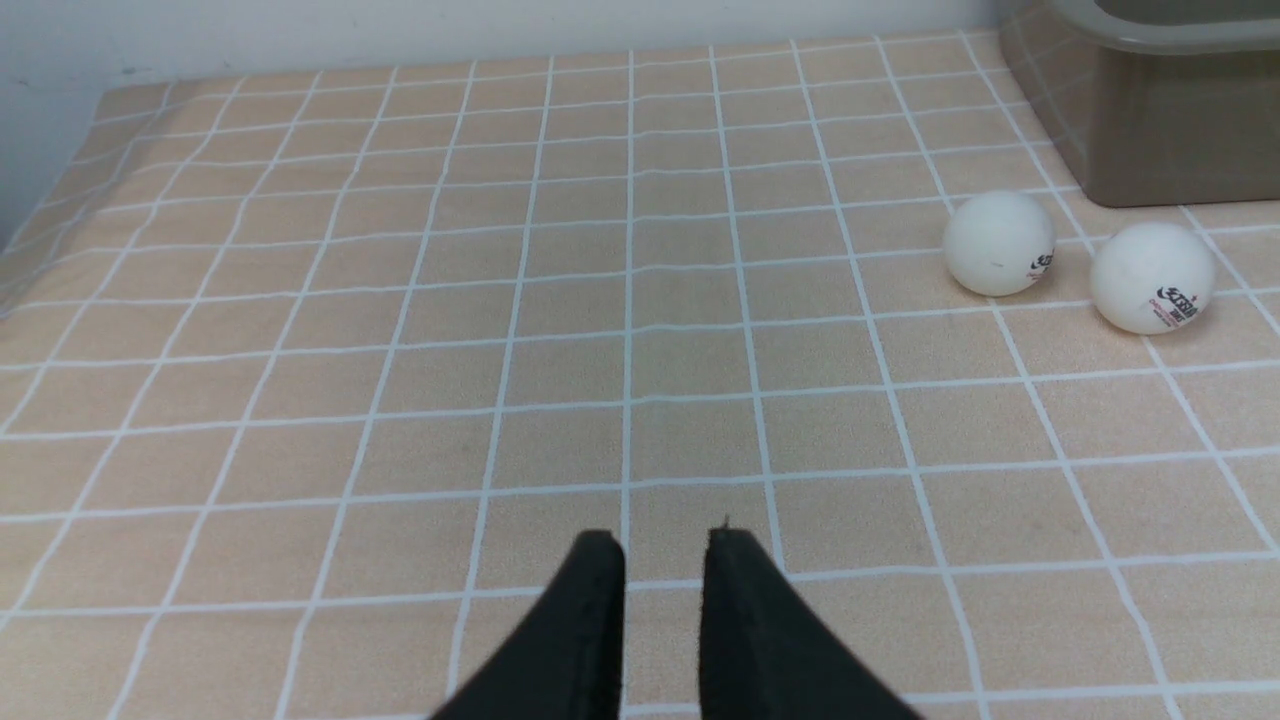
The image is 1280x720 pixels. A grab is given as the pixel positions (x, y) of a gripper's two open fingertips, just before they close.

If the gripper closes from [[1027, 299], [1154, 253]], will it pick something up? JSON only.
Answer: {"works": false, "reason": "slips"}

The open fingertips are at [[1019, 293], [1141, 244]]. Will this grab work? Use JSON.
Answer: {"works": false, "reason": "slips"}

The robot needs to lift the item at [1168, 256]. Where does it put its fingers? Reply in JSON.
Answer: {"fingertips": [[1084, 268], [1130, 355]]}

